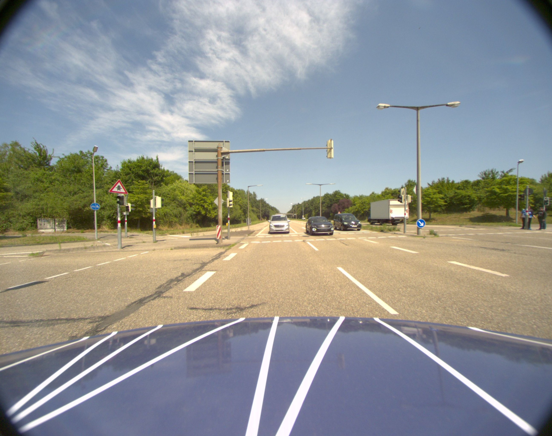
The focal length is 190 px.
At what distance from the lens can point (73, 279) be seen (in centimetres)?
565

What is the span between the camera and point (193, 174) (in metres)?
12.1

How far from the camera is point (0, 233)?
60.2 feet

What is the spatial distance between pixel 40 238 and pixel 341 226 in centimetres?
2767

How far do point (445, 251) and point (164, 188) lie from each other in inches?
1575

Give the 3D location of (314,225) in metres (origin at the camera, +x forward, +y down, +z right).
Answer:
(15.83, 0.44, 3.04)

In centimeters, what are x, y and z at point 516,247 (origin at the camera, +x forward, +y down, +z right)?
(892, 124, 1101)

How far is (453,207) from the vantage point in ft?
119

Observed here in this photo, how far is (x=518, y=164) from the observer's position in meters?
21.9

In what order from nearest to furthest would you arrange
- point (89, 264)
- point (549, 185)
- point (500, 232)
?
1. point (89, 264)
2. point (500, 232)
3. point (549, 185)

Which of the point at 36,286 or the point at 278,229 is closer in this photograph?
the point at 36,286

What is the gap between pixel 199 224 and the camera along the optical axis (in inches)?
1310

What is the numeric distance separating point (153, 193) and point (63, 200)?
8.86 metres

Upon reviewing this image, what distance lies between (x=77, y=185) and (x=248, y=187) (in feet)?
90.3

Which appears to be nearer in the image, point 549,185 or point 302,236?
point 302,236

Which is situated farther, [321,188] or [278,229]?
[321,188]

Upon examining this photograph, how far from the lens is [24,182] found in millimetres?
22865

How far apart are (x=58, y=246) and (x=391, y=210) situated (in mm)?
32377

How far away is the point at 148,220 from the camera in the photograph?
2682 cm

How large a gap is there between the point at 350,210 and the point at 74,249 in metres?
69.6

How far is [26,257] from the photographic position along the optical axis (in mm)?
9562

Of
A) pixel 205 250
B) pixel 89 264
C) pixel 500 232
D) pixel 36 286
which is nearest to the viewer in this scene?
pixel 36 286

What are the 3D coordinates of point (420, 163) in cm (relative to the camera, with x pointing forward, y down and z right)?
(1312, -384, 973)
